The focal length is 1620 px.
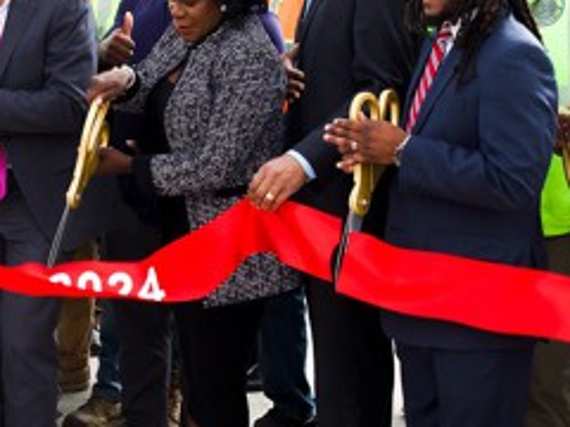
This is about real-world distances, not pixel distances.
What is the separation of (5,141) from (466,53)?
67.7 inches

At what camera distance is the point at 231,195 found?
500cm

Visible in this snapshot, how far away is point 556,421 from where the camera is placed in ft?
17.1

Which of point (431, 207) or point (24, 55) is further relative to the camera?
point (24, 55)

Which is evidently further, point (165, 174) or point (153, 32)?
point (153, 32)

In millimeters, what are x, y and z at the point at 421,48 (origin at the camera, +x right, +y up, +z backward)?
(417, 511, -5090)

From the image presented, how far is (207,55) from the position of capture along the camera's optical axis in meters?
4.97

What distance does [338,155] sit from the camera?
486 cm

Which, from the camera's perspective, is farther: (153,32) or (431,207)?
(153,32)

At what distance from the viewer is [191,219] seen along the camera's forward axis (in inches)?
201

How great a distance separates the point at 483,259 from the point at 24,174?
1689 millimetres

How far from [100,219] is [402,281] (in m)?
1.30

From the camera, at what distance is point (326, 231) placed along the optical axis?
484cm

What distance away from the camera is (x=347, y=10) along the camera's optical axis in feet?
16.4

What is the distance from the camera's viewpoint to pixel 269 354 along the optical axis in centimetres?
692

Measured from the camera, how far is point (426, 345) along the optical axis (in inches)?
178

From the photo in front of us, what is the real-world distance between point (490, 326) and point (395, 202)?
0.45 metres

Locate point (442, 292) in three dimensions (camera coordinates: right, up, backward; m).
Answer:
(0.42, -0.21, -4.44)

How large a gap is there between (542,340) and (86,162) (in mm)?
1471

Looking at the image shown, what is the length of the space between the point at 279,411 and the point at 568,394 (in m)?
1.89

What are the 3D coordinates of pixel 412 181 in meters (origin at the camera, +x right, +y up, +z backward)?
(0.33, 0.09, -4.39)
